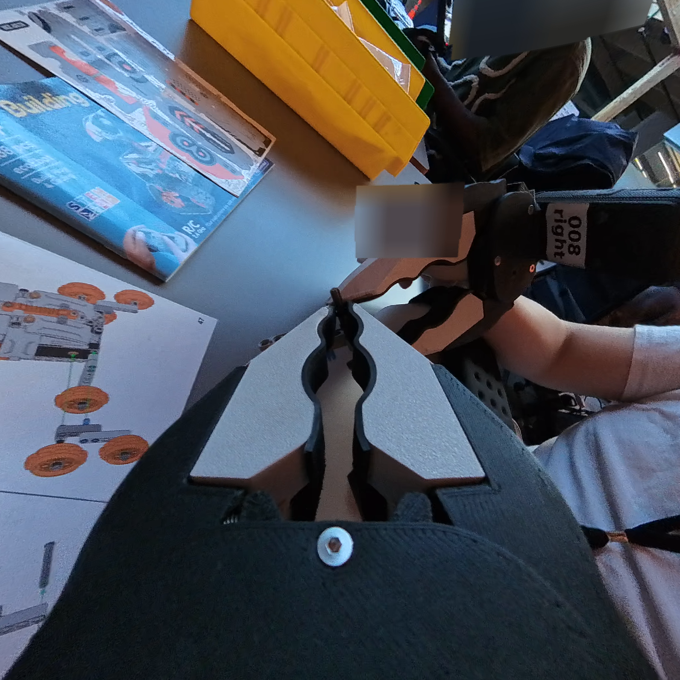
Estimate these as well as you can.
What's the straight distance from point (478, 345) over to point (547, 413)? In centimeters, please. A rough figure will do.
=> Estimated: 192 cm.
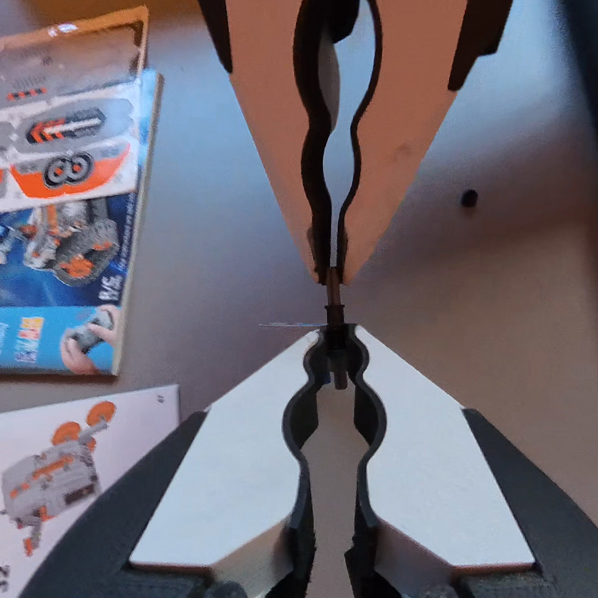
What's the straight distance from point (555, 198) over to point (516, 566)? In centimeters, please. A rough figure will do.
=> Estimated: 19 cm.
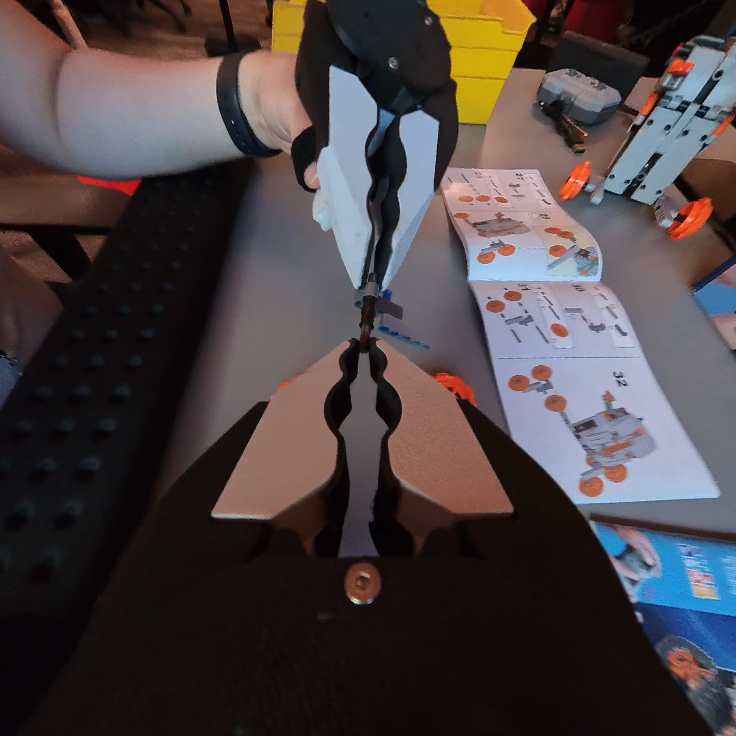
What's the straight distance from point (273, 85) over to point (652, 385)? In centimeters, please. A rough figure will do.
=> Estimated: 34 cm.
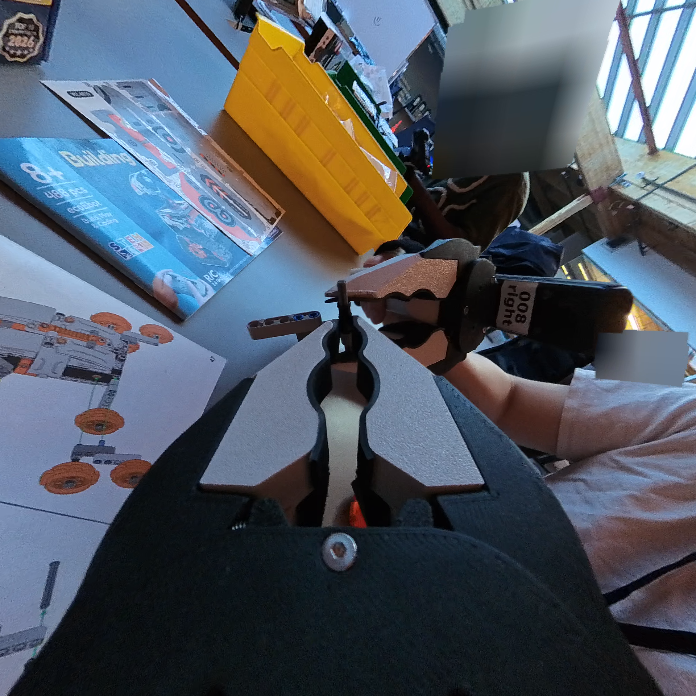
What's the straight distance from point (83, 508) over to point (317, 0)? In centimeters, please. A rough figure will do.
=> Estimated: 141 cm.
